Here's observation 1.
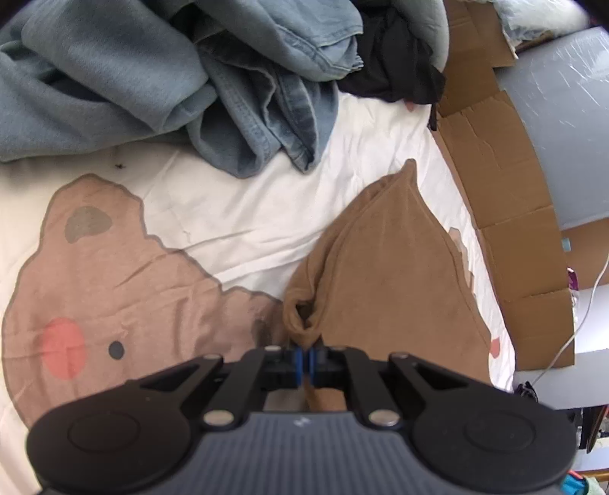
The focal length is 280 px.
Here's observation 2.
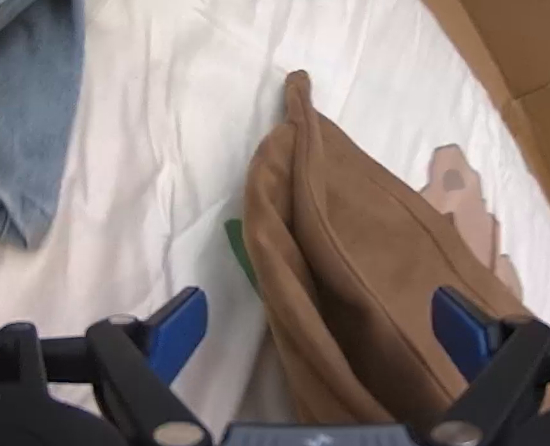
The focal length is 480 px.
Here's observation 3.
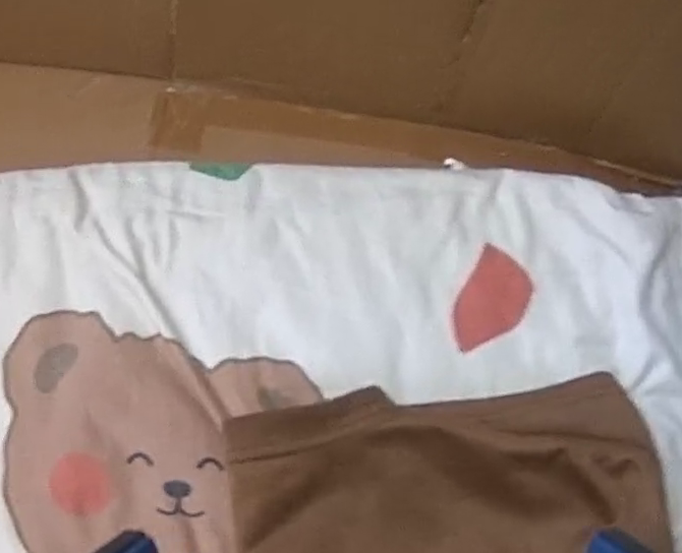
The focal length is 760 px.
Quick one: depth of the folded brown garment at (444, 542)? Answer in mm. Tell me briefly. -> The depth is 419 mm.
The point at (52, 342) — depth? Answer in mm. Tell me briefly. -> Maybe 455 mm.
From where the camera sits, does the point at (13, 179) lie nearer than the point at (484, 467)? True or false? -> False.
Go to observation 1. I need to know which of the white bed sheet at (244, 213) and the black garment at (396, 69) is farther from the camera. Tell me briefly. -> The farther one is the black garment.
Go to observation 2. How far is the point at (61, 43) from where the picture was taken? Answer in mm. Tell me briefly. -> Somewhere near 196 mm.
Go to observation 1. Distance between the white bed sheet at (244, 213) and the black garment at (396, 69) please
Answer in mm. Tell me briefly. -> That's roughly 322 mm.
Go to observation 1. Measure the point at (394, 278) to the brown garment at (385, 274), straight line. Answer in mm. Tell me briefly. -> I get 18 mm.
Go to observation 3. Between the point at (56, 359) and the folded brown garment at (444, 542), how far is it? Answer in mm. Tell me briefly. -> My estimate is 265 mm.
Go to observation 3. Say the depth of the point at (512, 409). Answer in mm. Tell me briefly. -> Roughly 456 mm from the viewpoint.
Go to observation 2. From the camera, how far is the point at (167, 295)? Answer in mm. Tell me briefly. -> Approximately 239 mm.
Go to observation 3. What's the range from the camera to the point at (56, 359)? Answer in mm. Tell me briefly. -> That's 451 mm.
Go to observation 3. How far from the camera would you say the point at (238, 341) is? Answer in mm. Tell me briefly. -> Close to 477 mm.
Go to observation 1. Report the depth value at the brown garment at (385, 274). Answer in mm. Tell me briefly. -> Approximately 289 mm.
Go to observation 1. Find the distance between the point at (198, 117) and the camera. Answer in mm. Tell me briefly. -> The point at (198, 117) sits about 164 mm away.
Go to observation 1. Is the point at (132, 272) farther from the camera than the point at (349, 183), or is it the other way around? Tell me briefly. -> The point at (349, 183) is farther.
